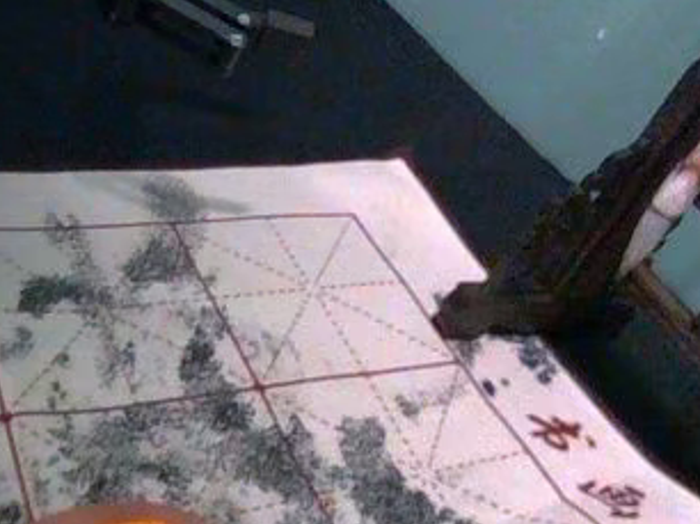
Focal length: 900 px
Q: From where the camera stands, is point (403, 236) or point (1, 371) closer?
A: point (1, 371)
Q: From where the camera stands, is point (303, 335) or point (191, 19) closer?
A: point (191, 19)
Q: From where the camera stands, is point (662, 216) or point (280, 140) closer?
A: point (662, 216)
Q: Tell me the distance from the camera to point (634, 367). [mm] A rough figure will do.
A: 436 millimeters
